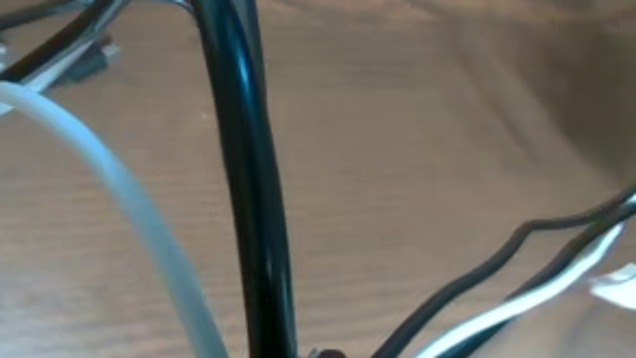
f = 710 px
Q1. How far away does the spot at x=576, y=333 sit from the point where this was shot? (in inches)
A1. The depth is 18.3 inches.

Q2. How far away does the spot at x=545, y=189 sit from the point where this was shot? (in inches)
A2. The depth is 18.0 inches.

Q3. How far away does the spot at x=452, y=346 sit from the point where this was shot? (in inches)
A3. The depth is 16.0 inches.

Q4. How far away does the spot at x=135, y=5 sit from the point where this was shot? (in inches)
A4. The depth is 12.2 inches.

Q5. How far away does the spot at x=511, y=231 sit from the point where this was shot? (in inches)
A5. The depth is 17.2 inches.

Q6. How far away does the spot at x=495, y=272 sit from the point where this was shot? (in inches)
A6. The depth is 16.8 inches.

